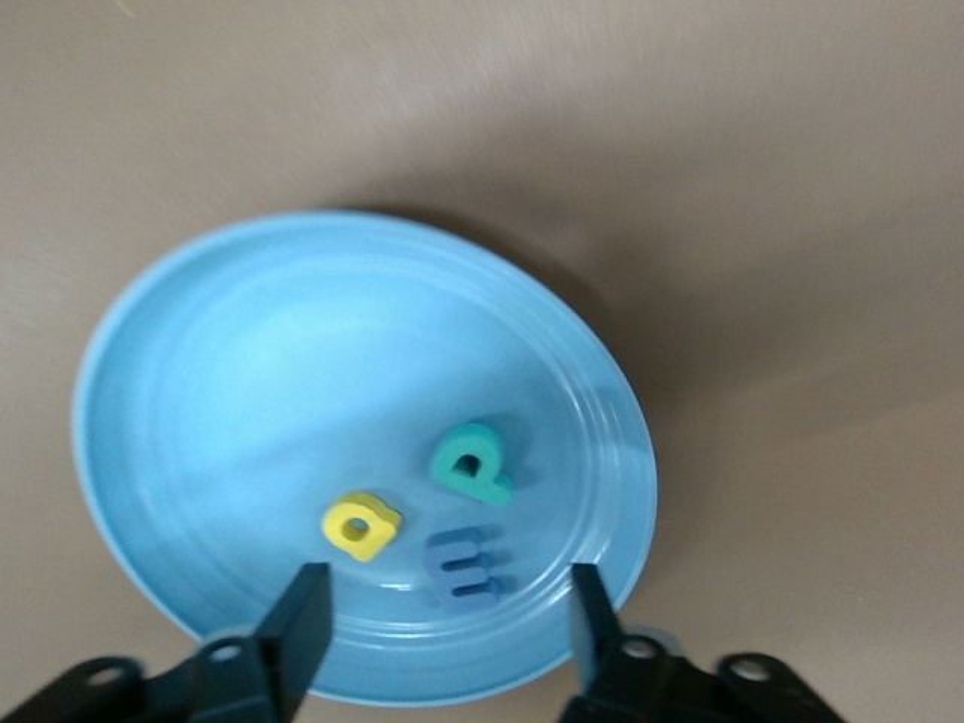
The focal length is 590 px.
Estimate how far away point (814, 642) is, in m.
0.241
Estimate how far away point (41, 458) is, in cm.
22.9
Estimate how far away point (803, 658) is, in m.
0.245
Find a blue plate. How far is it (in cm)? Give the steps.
Location: (289, 365)
Opposite edges: (98, 327), (634, 582)
Span in the image = √((634 − 98)² + (582 − 327)²) = 594 px
Real span ≈ 19.3 cm
Depth = focal length × real span ÷ span in the image = 590 × 19.3 ÷ 594 = 19.2 cm
